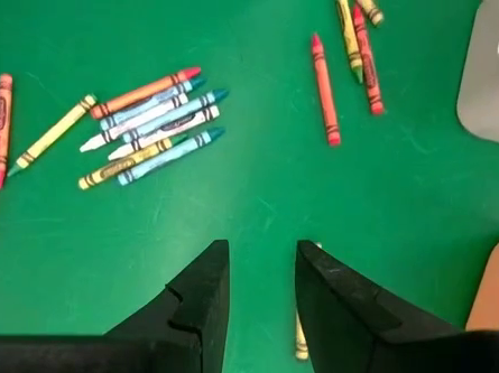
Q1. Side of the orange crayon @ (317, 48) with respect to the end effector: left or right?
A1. The orange crayon @ (317, 48)? right.

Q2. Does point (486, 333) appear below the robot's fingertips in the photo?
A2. Yes.

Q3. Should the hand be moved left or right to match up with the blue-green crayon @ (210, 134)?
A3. Left, judging by the image.

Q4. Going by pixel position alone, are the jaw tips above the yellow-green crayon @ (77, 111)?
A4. No.

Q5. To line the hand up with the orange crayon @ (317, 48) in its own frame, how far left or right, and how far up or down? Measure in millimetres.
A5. Shift 56 millimetres right and 68 millimetres up.

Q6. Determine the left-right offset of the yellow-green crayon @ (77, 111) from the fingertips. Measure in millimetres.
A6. Should be 134 millimetres left.

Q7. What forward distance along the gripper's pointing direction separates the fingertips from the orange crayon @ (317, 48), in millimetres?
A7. That'd be 217 millimetres.

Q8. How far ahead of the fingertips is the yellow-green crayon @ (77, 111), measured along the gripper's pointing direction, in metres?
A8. 0.198 metres forward.

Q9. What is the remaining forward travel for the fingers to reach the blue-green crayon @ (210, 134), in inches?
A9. The blue-green crayon @ (210, 134): 7.4 inches.

